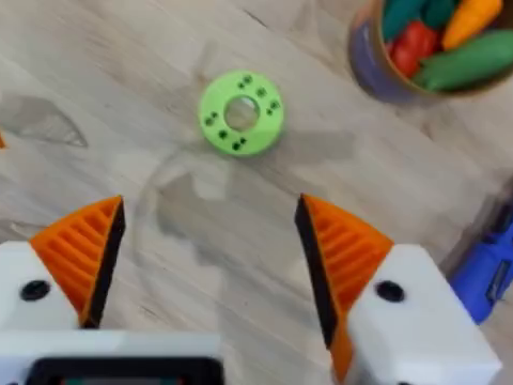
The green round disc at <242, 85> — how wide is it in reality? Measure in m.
0.086 m
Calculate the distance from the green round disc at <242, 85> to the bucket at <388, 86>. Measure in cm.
13.9 cm
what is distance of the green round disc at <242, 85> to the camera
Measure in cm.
40.7 cm
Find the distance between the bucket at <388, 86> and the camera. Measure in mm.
361 mm
